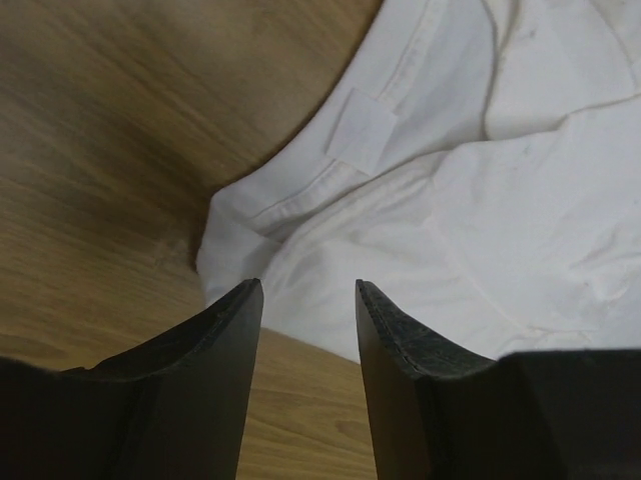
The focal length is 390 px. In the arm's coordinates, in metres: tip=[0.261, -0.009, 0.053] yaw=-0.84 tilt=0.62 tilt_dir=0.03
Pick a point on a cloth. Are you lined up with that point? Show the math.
Cloth: pixel (464, 175)
Spot straight below the gripper: (278, 253)
Offset right in the picture ~ 0.103 m
Offset up in the picture ~ 0.025 m
Picture right, in the arm's axes = (cos(yaw), sin(yaw)) = (cos(-0.84), sin(-0.84)) = (0.667, -0.745)
Picture up, in the arm's axes = (-sin(yaw), cos(yaw)) = (0.745, 0.667)
Move = offset right * picture right + offset up * picture up = 0.103 * (0.667, -0.745) + 0.025 * (0.745, 0.667) = (0.087, -0.060) m
New position = tip + move = (0.261, -0.009) + (0.087, -0.060) = (0.348, -0.069) m
Length of the move = sqrt(0.087**2 + (-0.060)**2) = 0.106 m
Lined up (within 0.02 m)? 0.106 >= 0.02, so no
